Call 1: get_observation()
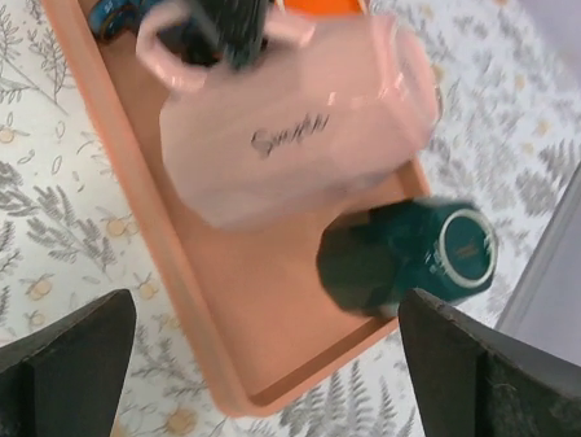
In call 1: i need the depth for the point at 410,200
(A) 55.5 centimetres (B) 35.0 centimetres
B
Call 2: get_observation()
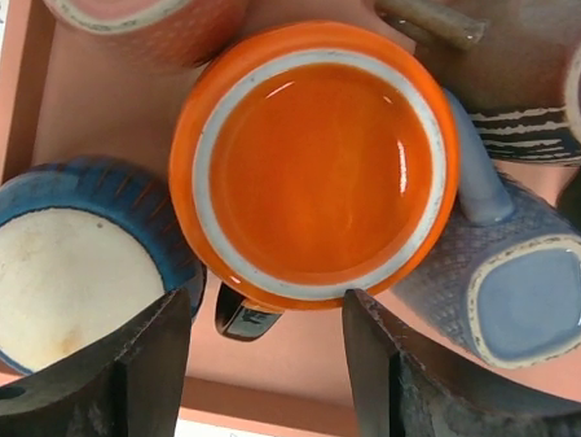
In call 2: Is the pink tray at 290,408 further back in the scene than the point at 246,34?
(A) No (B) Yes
B
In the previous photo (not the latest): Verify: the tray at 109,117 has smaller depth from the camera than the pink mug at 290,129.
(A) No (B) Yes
A
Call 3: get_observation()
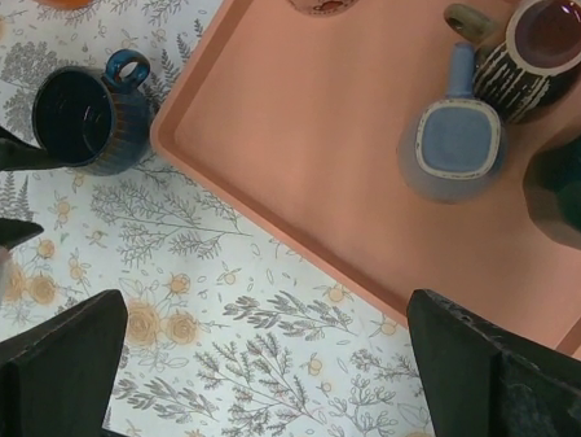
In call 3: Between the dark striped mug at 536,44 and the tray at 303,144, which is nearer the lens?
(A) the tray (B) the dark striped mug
B
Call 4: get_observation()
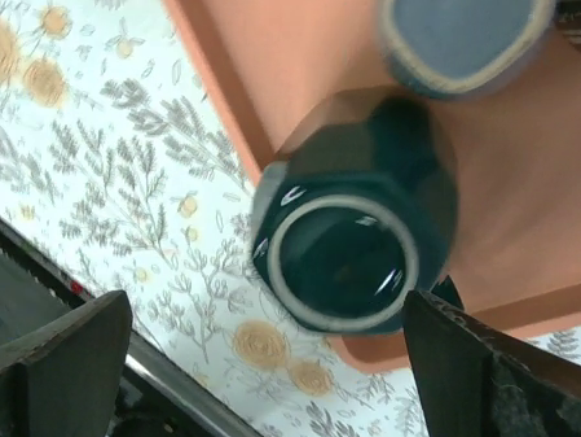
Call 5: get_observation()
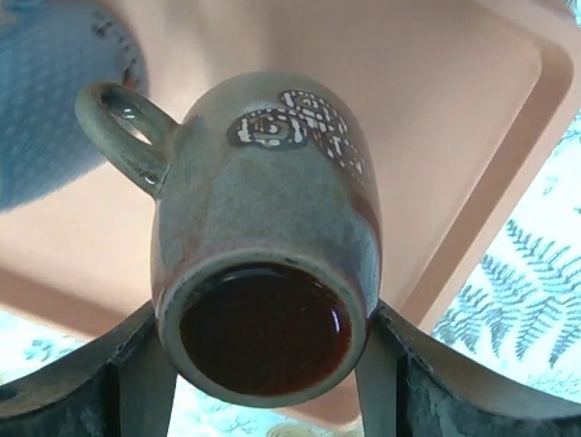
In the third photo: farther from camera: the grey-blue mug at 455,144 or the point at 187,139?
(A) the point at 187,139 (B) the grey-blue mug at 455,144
A
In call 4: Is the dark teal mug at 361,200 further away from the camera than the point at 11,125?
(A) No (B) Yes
A
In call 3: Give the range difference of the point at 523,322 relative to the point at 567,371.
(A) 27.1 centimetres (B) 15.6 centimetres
A
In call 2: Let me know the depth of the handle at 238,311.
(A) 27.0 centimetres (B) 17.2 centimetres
B
